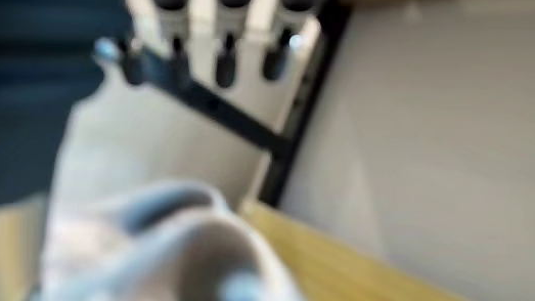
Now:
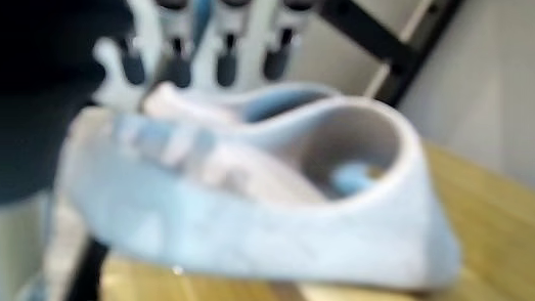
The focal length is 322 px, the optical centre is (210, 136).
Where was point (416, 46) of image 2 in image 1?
[288, 136]
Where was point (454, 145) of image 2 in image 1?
[337, 232]
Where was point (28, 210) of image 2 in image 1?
on the gripper
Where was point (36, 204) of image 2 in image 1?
on the gripper
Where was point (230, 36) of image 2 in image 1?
on the gripper
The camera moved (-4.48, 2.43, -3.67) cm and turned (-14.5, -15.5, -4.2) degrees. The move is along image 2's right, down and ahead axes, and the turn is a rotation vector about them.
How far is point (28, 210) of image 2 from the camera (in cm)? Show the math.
In image 1: it moves with the camera, so can't triangulate
Depth by eye: about 6.7 cm
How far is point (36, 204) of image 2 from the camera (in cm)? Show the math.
In image 1: it moves with the camera, so can't triangulate
Depth by eye: about 6.8 cm
